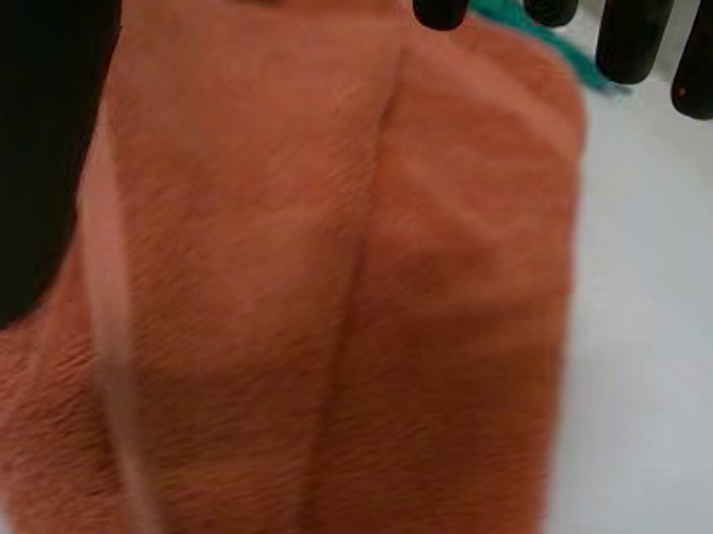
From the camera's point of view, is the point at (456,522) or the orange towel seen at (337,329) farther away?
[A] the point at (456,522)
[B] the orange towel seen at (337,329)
B
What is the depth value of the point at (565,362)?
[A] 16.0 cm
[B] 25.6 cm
B
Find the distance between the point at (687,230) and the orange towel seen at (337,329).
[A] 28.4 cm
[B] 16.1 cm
A
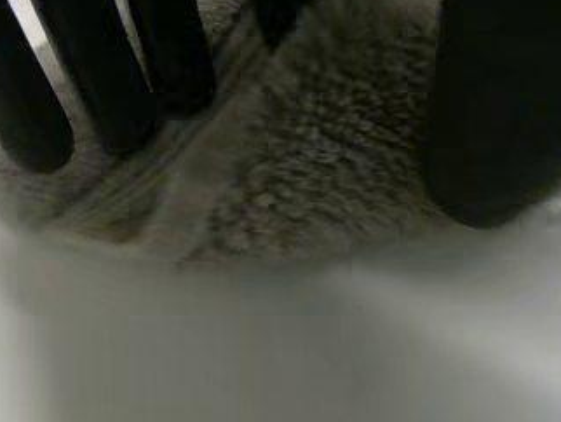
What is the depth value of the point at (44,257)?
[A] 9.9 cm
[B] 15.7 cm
B
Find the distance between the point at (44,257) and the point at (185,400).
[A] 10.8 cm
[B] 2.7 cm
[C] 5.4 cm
C
